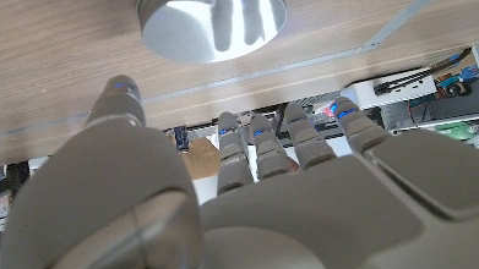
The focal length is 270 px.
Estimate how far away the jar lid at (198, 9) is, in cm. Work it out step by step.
Actual size ≈ 7.3 cm
Opposite edges: (139, 15), (283, 1)
Size in pixels = √((283 − 139)² + (15 − 1)²) = 145 px
Distance from the camera = focal length × actual size ÷ size in pixels = 270 × 7.3 ÷ 145 = 13.6 cm
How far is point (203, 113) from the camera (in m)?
0.500
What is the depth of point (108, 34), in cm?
16.6
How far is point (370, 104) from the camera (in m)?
0.497
